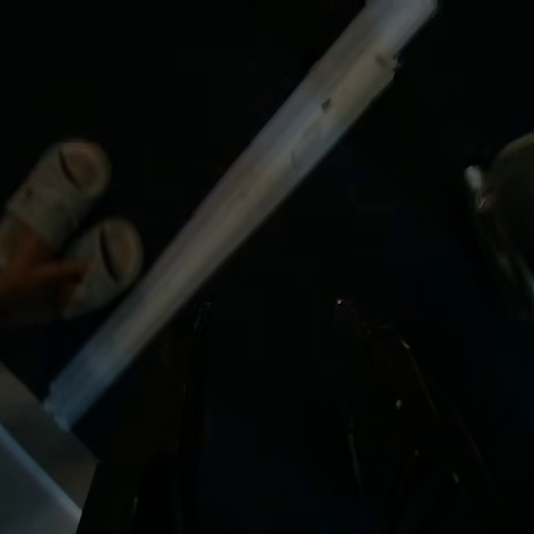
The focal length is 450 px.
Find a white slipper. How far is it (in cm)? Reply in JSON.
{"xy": [70, 177], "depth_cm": 49.0}
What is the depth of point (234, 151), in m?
0.471
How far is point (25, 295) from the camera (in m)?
0.413
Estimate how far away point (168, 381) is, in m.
0.073
